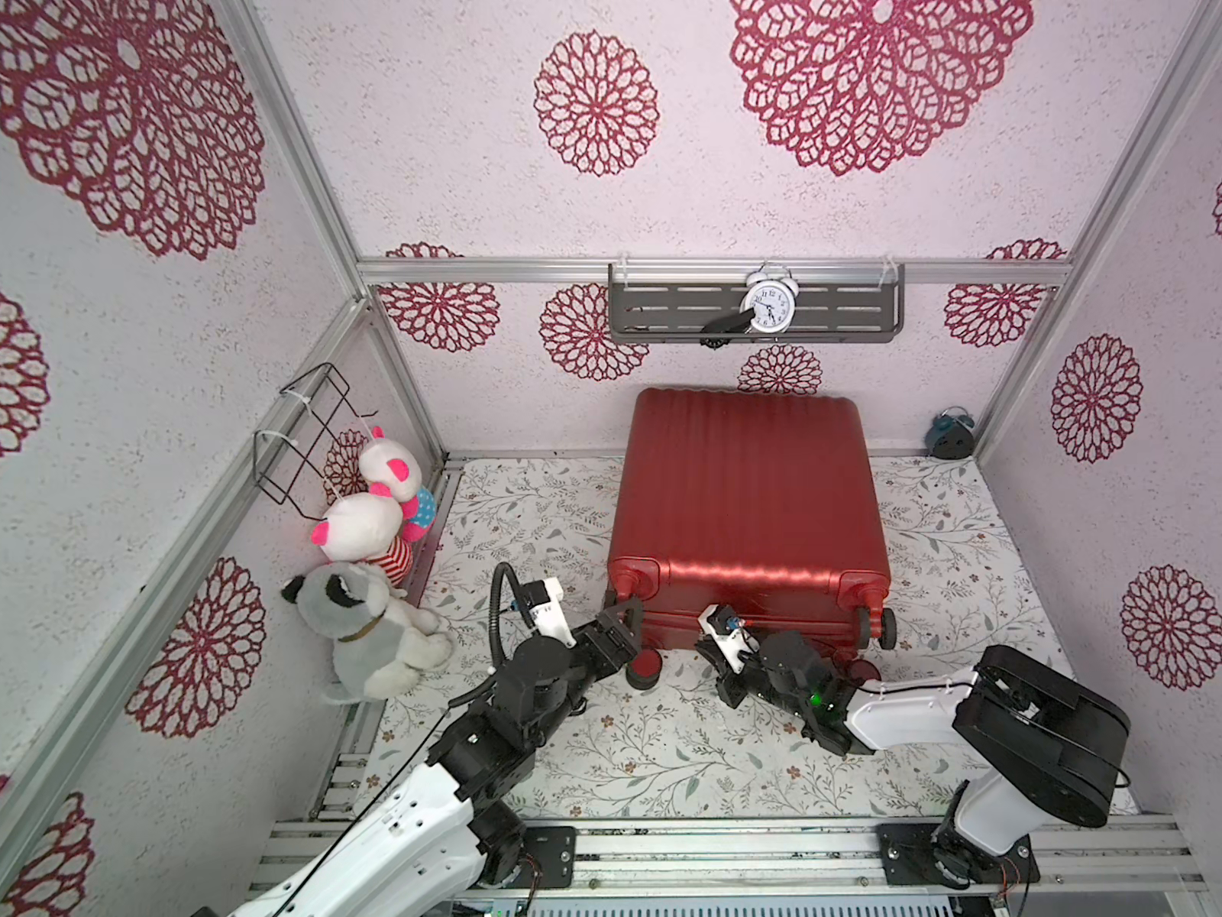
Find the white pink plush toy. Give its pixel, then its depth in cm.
(392, 470), 93.7 cm
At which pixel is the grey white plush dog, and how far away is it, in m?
(375, 630), 0.845 m
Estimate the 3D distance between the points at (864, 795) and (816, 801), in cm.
7.1
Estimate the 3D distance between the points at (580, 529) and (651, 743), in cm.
43.5
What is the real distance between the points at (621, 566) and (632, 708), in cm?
25.8
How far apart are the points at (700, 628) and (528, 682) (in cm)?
28.3
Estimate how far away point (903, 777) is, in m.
0.822
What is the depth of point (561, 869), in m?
0.749
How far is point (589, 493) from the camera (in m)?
1.173
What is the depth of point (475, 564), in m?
1.066
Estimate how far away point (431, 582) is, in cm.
103.6
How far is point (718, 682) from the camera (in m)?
0.761
